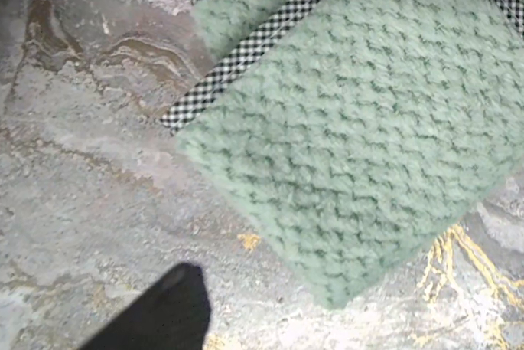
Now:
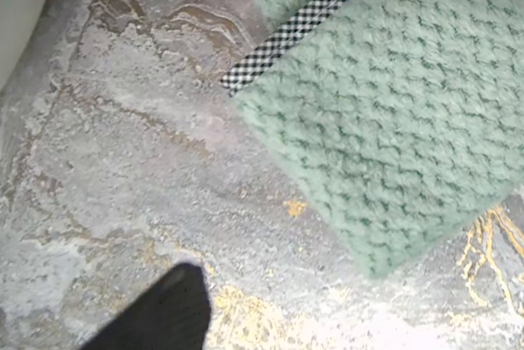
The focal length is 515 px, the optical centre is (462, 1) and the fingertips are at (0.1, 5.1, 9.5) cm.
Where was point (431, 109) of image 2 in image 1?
[383, 133]
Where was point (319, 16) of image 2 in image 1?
[262, 46]
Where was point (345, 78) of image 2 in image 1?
[293, 107]
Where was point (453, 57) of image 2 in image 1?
[403, 79]
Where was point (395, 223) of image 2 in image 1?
[350, 252]
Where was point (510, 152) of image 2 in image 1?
[464, 173]
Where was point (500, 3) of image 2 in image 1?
[448, 23]
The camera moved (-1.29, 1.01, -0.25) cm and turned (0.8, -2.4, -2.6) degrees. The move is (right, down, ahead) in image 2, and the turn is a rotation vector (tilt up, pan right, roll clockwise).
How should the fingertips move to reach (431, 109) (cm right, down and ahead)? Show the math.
Same point in image 1: (383, 133)
Lens distortion: small
Corrected for the turn = (383, 133) rotated by (-0.8, 2.4, 2.6) degrees = (399, 137)
Shift in x = 399 - 431 = -32 px
Pixels from centre = 399 - 462 = -63 px
Depth = (focal length * move right - pixels from centre * move ahead) / shift = (515 * (-1.29) - (-63) * (-0.25)) / (-32) = (-664.35 - 15.75) / (-32) = -680.1 / (-32) = 21.3 cm
Right of the camera: about -1.3 cm
Down from the camera: about 4.1 cm
From the fingertips = (right, down, depth) - fingertips = (-1.3, 4.1, 21.3) - (0.1, 5.1, 9.5) = (-1.4, -1.0, 11.8) cm
Would closing now pinch that exact spot? no
